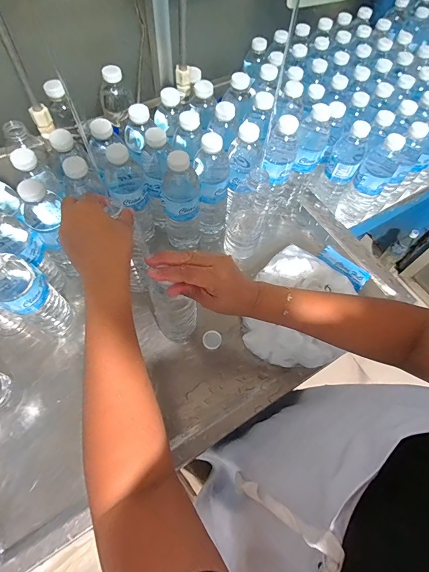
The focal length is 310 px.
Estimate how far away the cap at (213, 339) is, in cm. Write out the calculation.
Edges: (212, 329), (212, 350)
True span ≈ 3.6 cm
Span in the image = 350 - 329 = 21 px
Depth = focal length · true span / span in the image = 310 · 3.6 / 21 = 53.1 cm
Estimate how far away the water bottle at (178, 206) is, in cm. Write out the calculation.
Edges: (180, 150), (180, 250)
True span ≈ 16.9 cm
Span in the image = 250 - 150 = 100 px
Depth = focal length · true span / span in the image = 310 · 16.9 / 100 = 52.4 cm
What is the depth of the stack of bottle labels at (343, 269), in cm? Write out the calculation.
Edges: (324, 248), (364, 285)
True span ≈ 10.6 cm
Span in the image = √((364 - 324)² + (285 - 248)²) = 54 px
Depth = focal length · true span / span in the image = 310 · 10.6 / 54 = 60.9 cm
